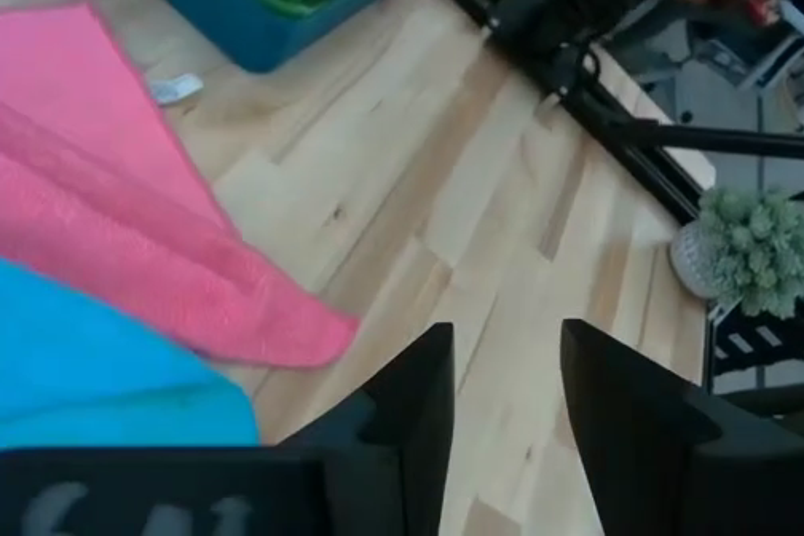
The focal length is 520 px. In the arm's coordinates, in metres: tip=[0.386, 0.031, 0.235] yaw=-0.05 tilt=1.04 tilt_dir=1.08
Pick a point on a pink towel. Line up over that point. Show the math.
Pink towel: pixel (78, 195)
Where the gripper would land: (220, 475)
Gap right in the picture ≈ -0.106 m
Gap up in the picture ≈ 0.126 m
Picture right, in the arm's axes = (cos(yaw), sin(yaw)) = (cos(-0.05), sin(-0.05)) = (0.999, -0.050)
Picture up, in the arm's axes = (-sin(yaw), cos(yaw)) = (0.050, 0.999)
Move = gap right × picture right + gap up × picture up = -0.106 × (0.999, -0.050) + 0.126 × (0.050, 0.999) = (-0.100, 0.131) m
New position = tip + move = (0.386, 0.031) + (-0.100, 0.131) = (0.286, 0.162) m
Length of the move = √((-0.100)² + 0.131²) = 0.165 m
Lined up before moving (within 0.02 m)? 0.165 ≥ 0.02, so no
